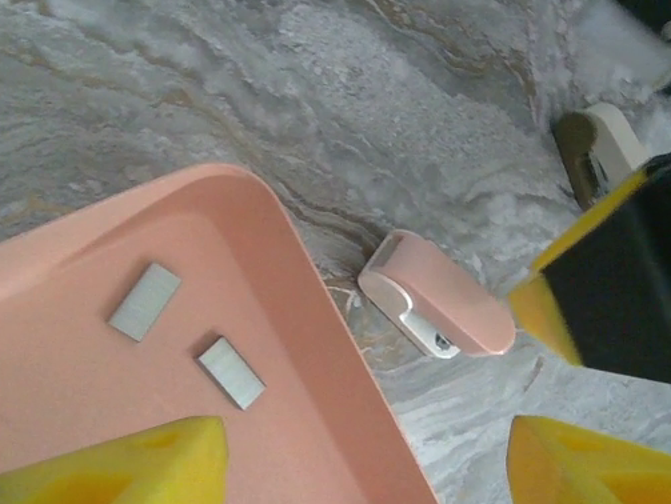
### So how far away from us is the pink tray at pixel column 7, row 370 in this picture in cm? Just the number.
16.4

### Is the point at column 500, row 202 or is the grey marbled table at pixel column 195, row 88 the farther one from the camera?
point at column 500, row 202

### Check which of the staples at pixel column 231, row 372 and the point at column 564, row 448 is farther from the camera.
staples at pixel column 231, row 372

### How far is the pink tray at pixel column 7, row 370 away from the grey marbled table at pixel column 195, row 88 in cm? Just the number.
11.7

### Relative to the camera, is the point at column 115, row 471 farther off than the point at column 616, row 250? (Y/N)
N

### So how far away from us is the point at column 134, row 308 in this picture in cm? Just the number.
17.8

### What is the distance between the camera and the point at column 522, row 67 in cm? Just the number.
30.6

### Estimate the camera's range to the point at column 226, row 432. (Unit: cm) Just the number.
19.5

